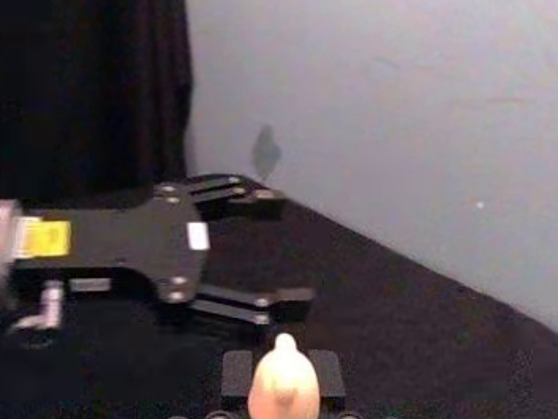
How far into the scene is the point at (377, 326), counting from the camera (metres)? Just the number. 0.496
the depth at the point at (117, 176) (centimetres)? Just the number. 98.8
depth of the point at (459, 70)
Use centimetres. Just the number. 52.0
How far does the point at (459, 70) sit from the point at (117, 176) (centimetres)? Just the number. 62.5
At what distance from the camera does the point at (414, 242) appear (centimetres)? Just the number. 60.8
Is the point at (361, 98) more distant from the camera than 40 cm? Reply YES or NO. YES
